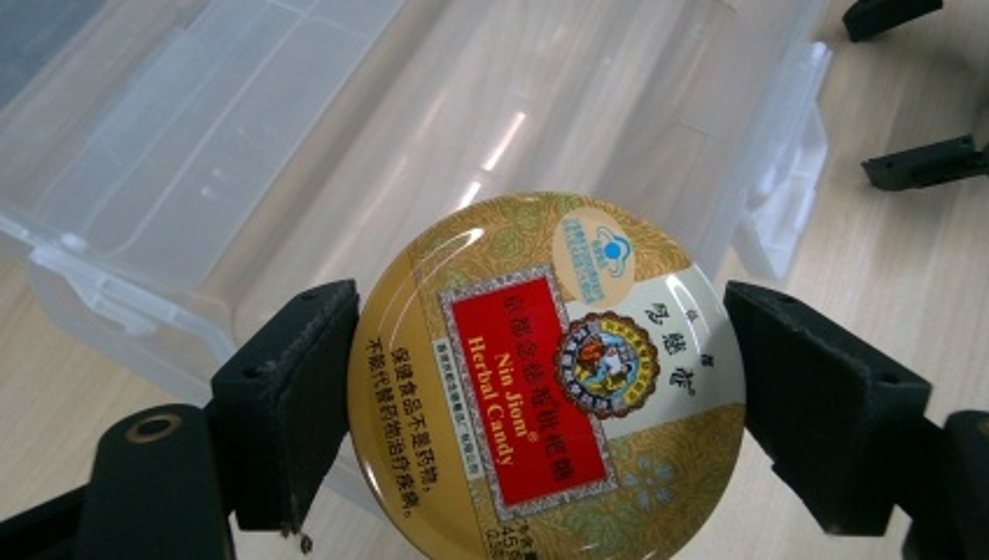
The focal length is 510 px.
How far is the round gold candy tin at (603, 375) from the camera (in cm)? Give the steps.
True span ≈ 6.5 cm
Edges: (351, 375), (742, 375)
Span in the image = 742 − 351 = 391 px
Depth = focal length × true span / span in the image = 510 × 6.5 / 391 = 8.5 cm
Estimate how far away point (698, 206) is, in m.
0.261
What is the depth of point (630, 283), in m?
0.085
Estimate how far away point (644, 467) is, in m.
0.081
